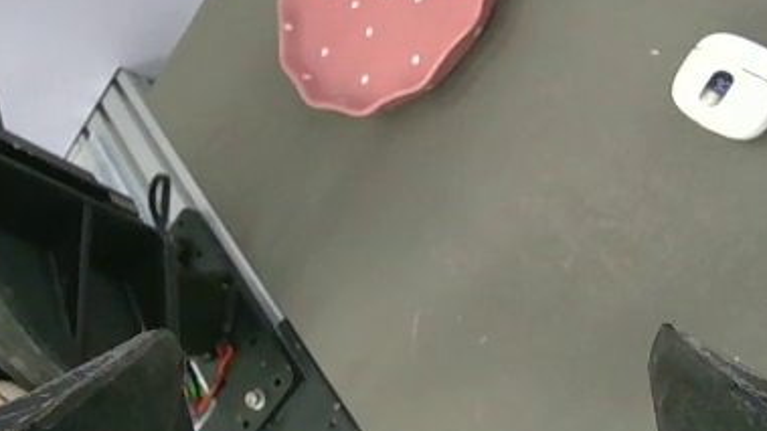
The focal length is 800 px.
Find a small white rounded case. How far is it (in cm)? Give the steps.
Position in the image: (735, 88)
Edges: (710, 132), (754, 43)
Span in the image = sqrt((754 - 710)**2 + (132 - 43)**2) = 99 px
True span ~ 4.6 cm
Distance from the camera = focal length * true span / span in the image = 800 * 4.6 / 99 = 37.2 cm
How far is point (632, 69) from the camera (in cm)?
43.4
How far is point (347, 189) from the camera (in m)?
0.55
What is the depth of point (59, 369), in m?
0.16
